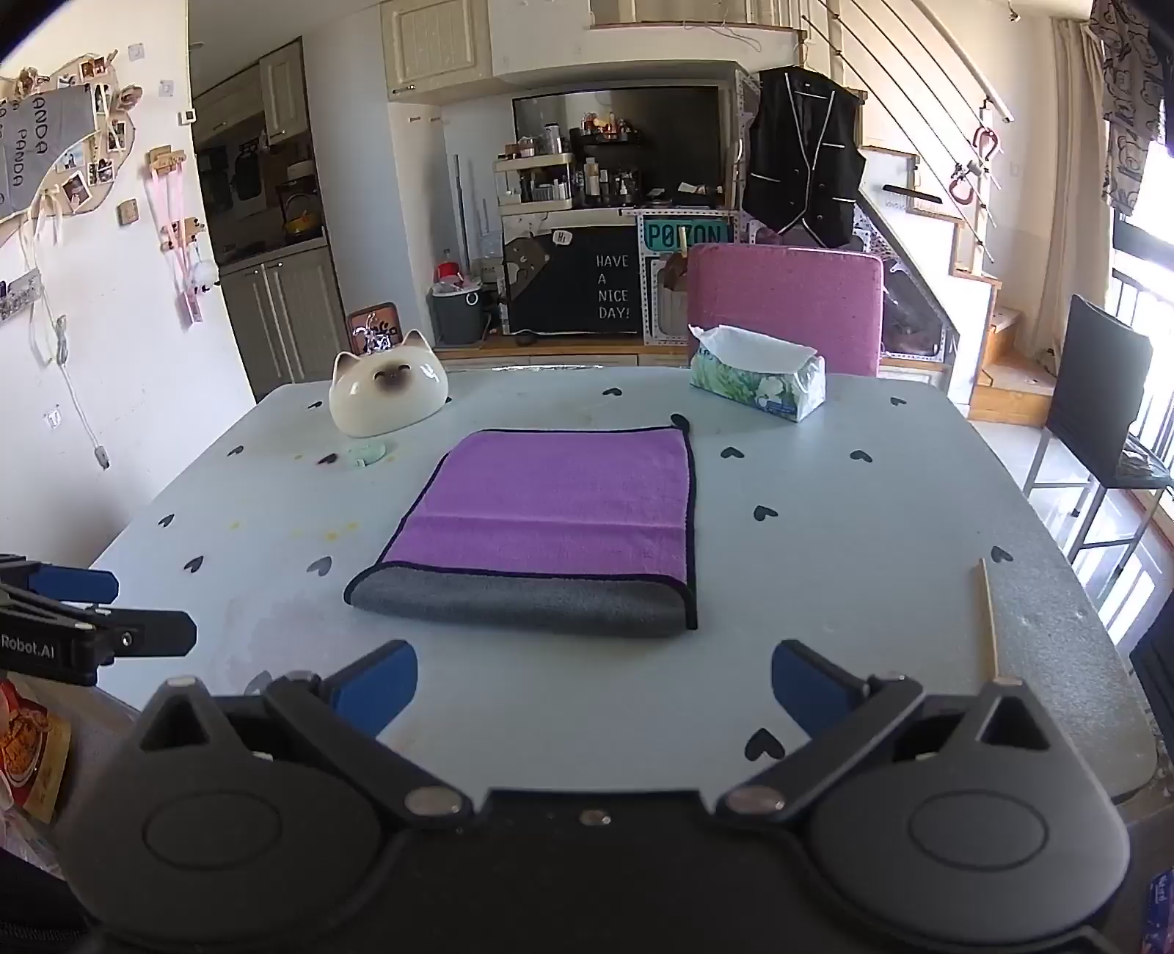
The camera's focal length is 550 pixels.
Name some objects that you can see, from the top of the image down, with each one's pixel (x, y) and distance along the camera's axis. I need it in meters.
1. black leather vest: [806, 166], 1.611 m
2. black letter board: [590, 282], 2.170 m
3. pink chair: [829, 301], 1.772 m
4. gray trash bin: [458, 318], 2.361 m
5. tissue pack: [775, 376], 0.634 m
6. white cat-shaped container: [383, 392], 0.676 m
7. purple and gray towel: [585, 531], 0.505 m

